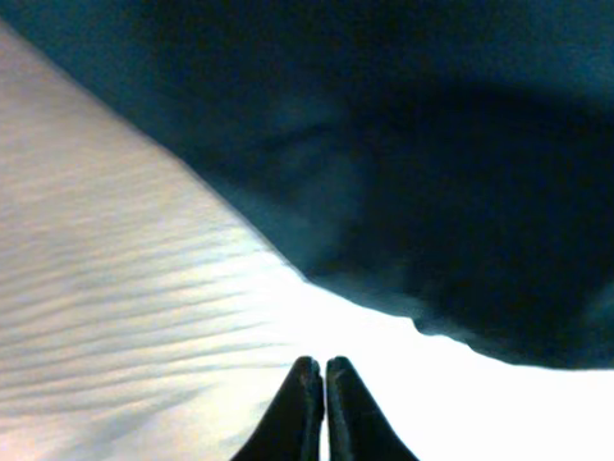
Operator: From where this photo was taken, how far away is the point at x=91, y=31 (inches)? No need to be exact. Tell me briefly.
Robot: The distance from the camera to the point at x=91, y=31 is 5 inches.
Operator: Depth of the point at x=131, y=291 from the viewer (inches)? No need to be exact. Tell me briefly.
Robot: The point at x=131, y=291 is at a depth of 6 inches.
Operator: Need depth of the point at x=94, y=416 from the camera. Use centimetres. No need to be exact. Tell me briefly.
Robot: The distance from the camera to the point at x=94, y=416 is 18 centimetres.
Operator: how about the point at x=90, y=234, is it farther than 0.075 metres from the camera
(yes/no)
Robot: Yes
